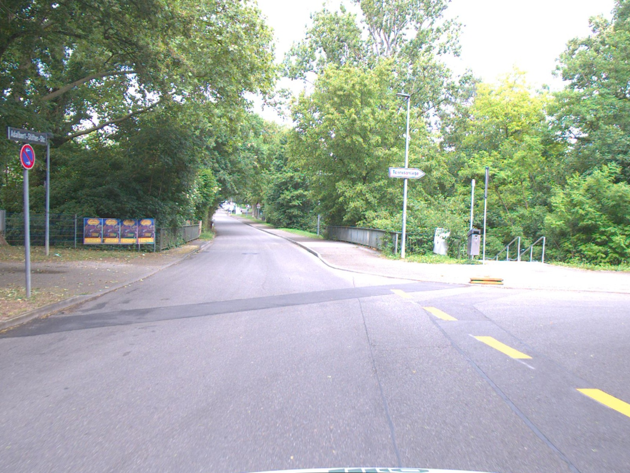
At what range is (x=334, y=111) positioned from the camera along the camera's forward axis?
38.9 metres

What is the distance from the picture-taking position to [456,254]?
2445cm

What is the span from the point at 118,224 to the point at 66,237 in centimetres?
212

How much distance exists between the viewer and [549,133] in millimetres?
32920

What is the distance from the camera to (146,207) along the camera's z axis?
1066 inches

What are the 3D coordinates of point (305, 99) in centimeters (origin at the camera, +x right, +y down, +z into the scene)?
(-63, -865, 4213)

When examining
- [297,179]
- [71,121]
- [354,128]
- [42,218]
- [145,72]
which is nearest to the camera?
[145,72]

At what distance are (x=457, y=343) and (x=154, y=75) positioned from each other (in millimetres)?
8821

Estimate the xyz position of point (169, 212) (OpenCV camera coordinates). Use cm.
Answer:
(-649, -103, 2883)

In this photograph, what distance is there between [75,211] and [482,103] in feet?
108

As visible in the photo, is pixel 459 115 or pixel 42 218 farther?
pixel 459 115

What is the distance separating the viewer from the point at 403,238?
26.6 m

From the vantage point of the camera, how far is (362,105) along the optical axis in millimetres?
40587

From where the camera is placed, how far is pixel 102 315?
10502mm

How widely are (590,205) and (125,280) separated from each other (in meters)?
19.1

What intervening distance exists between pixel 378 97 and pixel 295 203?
3756 centimetres

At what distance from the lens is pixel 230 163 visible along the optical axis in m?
56.6

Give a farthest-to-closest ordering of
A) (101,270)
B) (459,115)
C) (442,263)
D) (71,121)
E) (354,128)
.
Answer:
(459,115)
(354,128)
(71,121)
(442,263)
(101,270)

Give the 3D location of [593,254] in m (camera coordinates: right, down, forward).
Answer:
(11.80, 0.74, 26.36)

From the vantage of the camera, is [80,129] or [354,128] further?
[354,128]

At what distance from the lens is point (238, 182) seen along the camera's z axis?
190ft

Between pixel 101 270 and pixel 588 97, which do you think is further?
pixel 588 97

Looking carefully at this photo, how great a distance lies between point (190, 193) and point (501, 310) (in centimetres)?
2033
